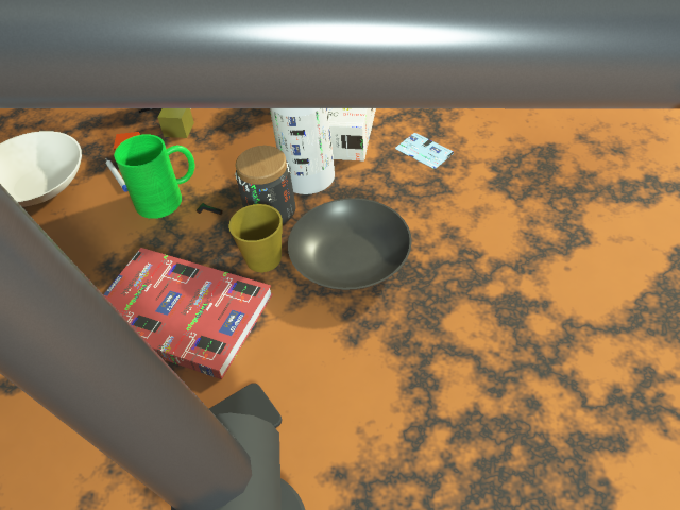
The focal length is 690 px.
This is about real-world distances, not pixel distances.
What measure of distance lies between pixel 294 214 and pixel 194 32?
0.816m

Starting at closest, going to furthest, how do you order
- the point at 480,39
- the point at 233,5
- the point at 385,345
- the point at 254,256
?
the point at 233,5
the point at 480,39
the point at 385,345
the point at 254,256

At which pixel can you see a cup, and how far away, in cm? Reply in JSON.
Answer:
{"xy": [258, 227], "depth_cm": 103.3}

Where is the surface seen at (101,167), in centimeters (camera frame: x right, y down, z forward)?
(-41.6, -15.3, 121.1)

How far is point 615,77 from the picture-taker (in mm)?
332

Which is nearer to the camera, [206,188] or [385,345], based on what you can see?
[385,345]

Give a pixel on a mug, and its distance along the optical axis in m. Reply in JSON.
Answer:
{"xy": [151, 177], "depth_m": 1.057}

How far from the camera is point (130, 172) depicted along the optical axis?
3.431 feet

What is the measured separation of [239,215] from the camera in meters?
1.004

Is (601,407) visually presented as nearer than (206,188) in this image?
Yes

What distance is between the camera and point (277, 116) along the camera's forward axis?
102.7 centimetres

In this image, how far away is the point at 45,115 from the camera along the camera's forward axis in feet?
4.353

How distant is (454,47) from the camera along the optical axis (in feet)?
1.011

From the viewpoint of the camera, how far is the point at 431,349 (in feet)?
3.002

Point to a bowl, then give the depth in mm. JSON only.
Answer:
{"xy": [38, 165], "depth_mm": 1219}

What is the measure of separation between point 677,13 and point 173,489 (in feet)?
1.585

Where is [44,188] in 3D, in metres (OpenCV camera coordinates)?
(-0.502, -0.113, 1.178)

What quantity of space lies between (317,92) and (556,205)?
32.79 inches

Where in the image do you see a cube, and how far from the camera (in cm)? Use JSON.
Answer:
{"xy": [175, 122], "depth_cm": 122.7}

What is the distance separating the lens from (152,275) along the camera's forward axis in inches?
39.66

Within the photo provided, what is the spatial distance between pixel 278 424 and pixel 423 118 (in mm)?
637
